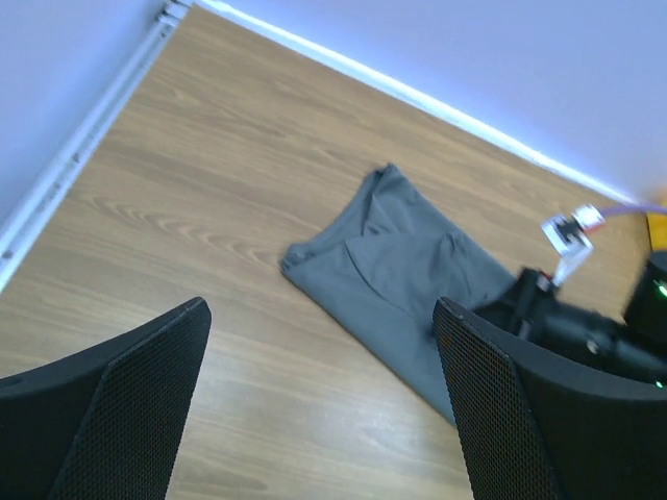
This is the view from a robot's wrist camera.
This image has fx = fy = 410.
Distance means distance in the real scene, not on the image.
line length point <324, 84> to point <597, 321>: 0.44 metres.
sensor-to-point <597, 321> distance: 0.36 metres.
point <515, 75> to point <279, 457> straight line: 0.56 metres.
point <515, 75> distance from lens: 0.56 metres.
